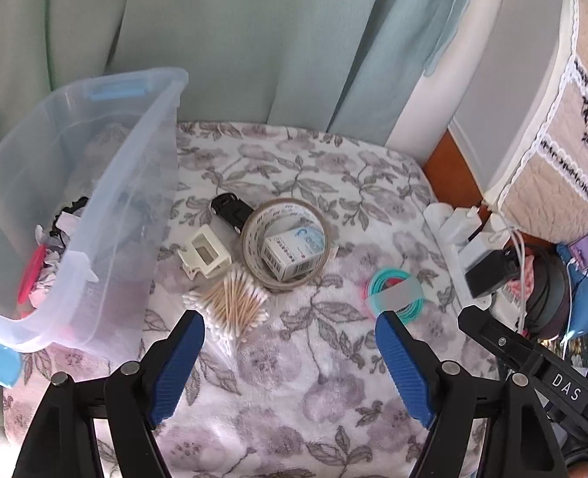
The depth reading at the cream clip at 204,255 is 27 centimeters.
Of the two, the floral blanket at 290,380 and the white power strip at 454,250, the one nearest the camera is the floral blanket.
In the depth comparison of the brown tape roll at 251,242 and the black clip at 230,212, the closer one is the brown tape roll.
